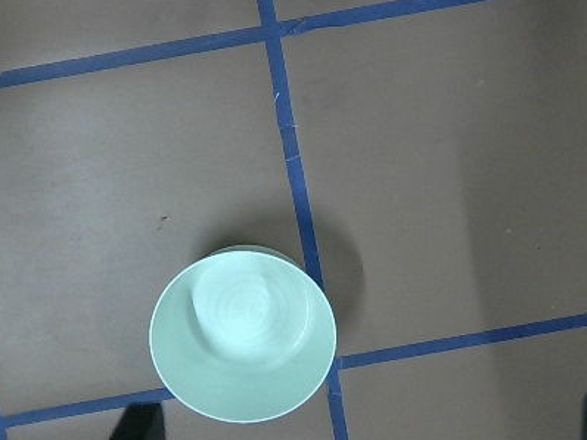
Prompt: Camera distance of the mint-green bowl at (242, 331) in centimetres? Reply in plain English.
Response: The mint-green bowl at (242, 331) appears at a camera distance of 48.9 cm.

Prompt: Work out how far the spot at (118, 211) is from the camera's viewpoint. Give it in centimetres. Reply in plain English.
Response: The spot at (118, 211) is at a depth of 46.4 cm.

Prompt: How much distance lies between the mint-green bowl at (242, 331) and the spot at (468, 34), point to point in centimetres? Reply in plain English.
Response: From the mint-green bowl at (242, 331) to the spot at (468, 34) it is 25.2 cm.

